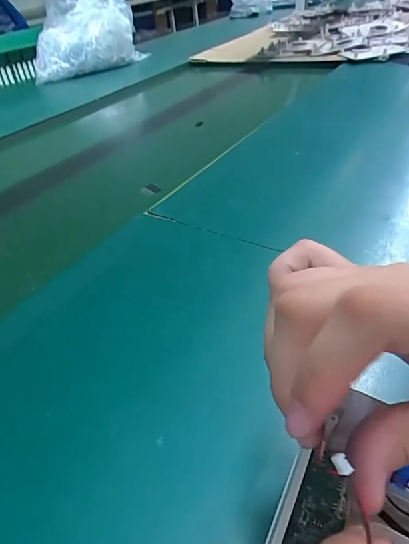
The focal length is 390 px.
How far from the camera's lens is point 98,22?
1.027m

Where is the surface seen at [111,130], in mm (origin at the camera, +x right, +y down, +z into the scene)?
(-281, -425, 1178)

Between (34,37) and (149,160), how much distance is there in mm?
662

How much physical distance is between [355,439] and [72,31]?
4.152 ft

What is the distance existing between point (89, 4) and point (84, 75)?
190 millimetres

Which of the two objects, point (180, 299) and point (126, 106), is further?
point (126, 106)

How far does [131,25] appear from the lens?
1078 mm

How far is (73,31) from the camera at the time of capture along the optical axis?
3.541ft

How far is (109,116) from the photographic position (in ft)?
3.766

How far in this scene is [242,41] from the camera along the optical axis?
1.063 m

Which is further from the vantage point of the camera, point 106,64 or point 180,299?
point 106,64

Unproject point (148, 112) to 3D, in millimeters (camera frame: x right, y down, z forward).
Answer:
(-165, -470, 1157)

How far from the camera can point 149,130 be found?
0.779 metres

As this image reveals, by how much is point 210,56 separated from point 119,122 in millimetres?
331

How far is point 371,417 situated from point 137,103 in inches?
45.30

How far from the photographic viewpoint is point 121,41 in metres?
1.060

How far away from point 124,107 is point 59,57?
201 millimetres

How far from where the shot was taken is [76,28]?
1071mm

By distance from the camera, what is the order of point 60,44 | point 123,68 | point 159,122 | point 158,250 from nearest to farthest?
point 158,250 < point 159,122 < point 60,44 < point 123,68

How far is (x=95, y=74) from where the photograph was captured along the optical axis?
3.430 ft

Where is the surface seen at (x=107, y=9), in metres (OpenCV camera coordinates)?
(-0.256, -0.696, 1.042)

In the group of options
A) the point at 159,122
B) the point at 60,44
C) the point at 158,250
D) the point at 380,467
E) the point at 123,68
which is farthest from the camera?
the point at 123,68

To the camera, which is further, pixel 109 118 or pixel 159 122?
pixel 109 118
